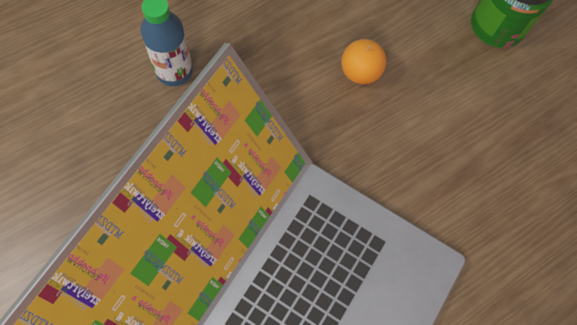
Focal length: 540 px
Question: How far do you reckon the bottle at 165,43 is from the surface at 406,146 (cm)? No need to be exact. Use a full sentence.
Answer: The surface at 406,146 lies at a distance from the bottle at 165,43 of about 34 centimeters.

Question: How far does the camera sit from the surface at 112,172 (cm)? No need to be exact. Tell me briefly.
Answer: The depth of the surface at 112,172 is 69 centimeters.

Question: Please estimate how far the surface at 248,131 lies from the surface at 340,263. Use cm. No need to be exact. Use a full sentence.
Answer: The distance of the surface at 248,131 from the surface at 340,263 is about 20 centimeters.

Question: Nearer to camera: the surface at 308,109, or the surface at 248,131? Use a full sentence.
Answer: In the comparison between the surface at 308,109 and the surface at 248,131, the closer to the camera is the surface at 248,131.

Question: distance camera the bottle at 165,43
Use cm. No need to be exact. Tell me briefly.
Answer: The bottle at 165,43 is at a depth of 65 centimeters.

